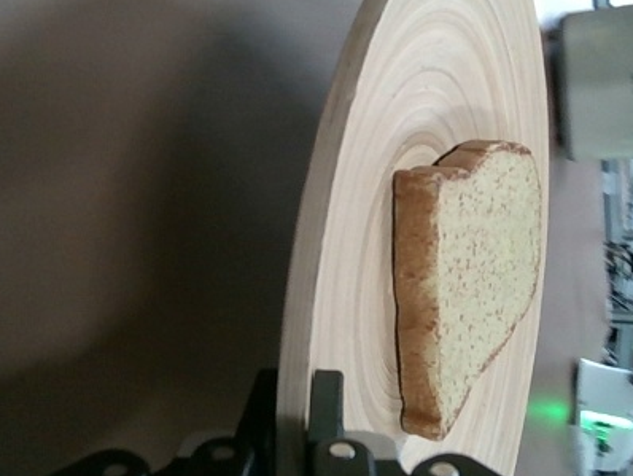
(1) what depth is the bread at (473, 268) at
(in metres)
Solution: Around 0.255 m
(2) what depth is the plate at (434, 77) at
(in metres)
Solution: Around 0.236 m
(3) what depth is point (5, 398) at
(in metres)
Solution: Around 0.176 m
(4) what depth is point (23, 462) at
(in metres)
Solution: Around 0.181 m
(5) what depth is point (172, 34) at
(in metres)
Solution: Around 0.230 m
